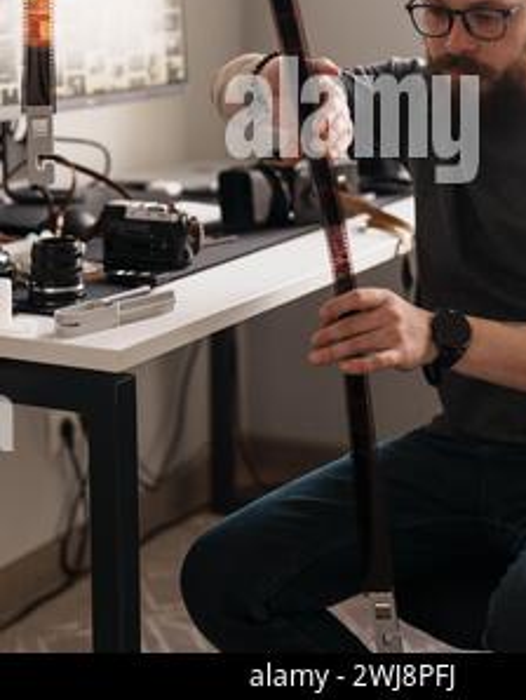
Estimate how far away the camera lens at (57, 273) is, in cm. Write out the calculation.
Opposite edges: (53, 234), (53, 311)
Actual size ≈ 9.0 cm
Apparent size = 311 - 234 = 77 px
Focal length ≈ 1510 px
Distance from the camera = focal length × actual size / apparent size = 1510 × 9.0 / 77 = 176.5 cm
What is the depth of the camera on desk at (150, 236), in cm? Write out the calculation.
Opposite edges: (100, 239), (201, 239)
Actual size ≈ 13.0 cm
Apparent size = 201 - 100 = 101 px
Distance from the camera = focal length × actual size / apparent size = 1510 × 13.0 / 101 = 194.4 cm
